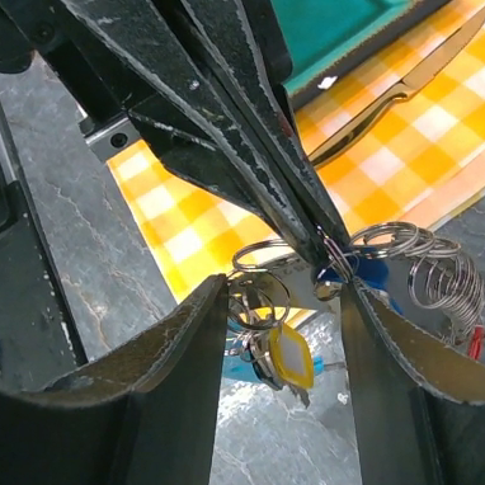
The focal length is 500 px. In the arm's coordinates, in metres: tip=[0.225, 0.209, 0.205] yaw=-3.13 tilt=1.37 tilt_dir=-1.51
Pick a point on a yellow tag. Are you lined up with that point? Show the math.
Yellow tag: at (291, 358)
Going straight down, the gripper lands at: (291, 297)
Gap right in the picture ≈ -0.008 m
Gap up in the picture ≈ -0.012 m
Picture right, in the arm's axes = (cos(yaw), sin(yaw)) = (cos(-3.13), sin(-3.13)) = (-1.000, -0.012)
Picture up, in the arm's axes = (-sin(yaw), cos(yaw)) = (0.012, -1.000)
Move = gap right × picture right + gap up × picture up = -0.008 × (-1.000, -0.012) + (-0.012) × (0.012, -1.000) = (0.008, 0.012) m
New position = tip + move = (0.225, 0.209) + (0.008, 0.012) = (0.233, 0.221) m
Distance to move = √(0.008² + 0.012²) = 0.014 m
Lined up (within 0.02 m)? 0.014 < 0.02, so yes
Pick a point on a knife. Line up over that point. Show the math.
Knife: at (422, 75)
Going straight down, the gripper lands at: (291, 297)
Gap right in the picture ≈ 0.067 m
Gap up in the picture ≈ 0.238 m
Picture right, in the arm's axes = (cos(yaw), sin(yaw)) = (cos(-3.13), sin(-3.13)) = (-1.000, -0.012)
Picture up, in the arm's axes = (-sin(yaw), cos(yaw)) = (0.012, -1.000)
Move = gap right × picture right + gap up × picture up = 0.067 × (-1.000, -0.012) + 0.238 × (0.012, -1.000) = (-0.064, -0.239) m
New position = tip + move = (0.225, 0.209) + (-0.064, -0.239) = (0.161, -0.030) m
Distance to move = √((-0.064)² + (-0.239)²) = 0.247 m
Already lined up (within 0.02 m)? 0.247 ≥ 0.02, so no
